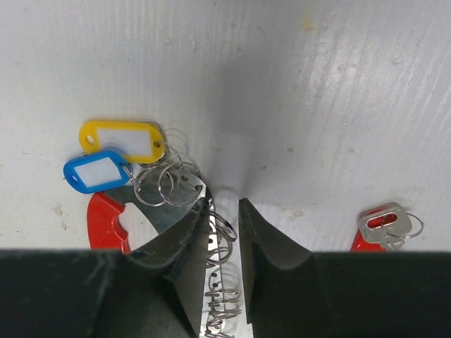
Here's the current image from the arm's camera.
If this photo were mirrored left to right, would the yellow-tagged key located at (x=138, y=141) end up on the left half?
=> no
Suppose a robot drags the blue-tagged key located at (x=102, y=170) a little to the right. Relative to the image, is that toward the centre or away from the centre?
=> toward the centre
